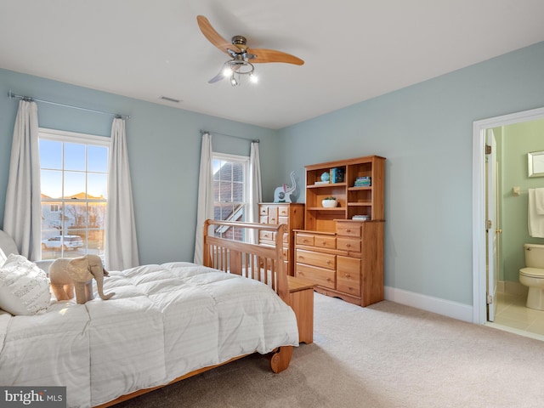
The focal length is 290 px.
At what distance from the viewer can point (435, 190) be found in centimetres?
340

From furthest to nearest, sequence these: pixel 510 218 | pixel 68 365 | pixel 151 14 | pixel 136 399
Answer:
pixel 510 218, pixel 151 14, pixel 136 399, pixel 68 365

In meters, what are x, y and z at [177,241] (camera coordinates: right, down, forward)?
(-1.42, 0.57, 4.37)

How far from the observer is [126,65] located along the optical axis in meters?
3.10

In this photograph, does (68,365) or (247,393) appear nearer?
(68,365)

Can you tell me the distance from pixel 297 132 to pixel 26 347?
4682mm

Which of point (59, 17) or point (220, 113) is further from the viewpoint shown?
point (220, 113)

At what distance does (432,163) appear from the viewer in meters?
3.43

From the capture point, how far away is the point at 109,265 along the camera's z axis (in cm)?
369

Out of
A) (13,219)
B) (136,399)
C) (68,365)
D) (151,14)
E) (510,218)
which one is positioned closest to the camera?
(68,365)

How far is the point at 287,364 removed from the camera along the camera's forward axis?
2.16m

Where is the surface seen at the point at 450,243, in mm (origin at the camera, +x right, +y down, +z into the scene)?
(1999, 444, 3273)

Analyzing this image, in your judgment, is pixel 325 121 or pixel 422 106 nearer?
pixel 422 106

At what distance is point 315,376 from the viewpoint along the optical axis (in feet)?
6.81

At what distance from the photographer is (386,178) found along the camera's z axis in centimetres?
389

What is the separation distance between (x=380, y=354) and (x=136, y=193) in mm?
3499

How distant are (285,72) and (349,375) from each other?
2946 millimetres

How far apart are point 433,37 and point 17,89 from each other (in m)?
4.33

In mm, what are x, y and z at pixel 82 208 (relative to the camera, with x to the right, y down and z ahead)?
(-2456, 60, 3770)

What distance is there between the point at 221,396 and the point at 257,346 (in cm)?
37

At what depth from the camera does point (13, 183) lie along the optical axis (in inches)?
126

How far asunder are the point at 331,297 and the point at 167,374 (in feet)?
8.90

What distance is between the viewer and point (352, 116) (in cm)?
431
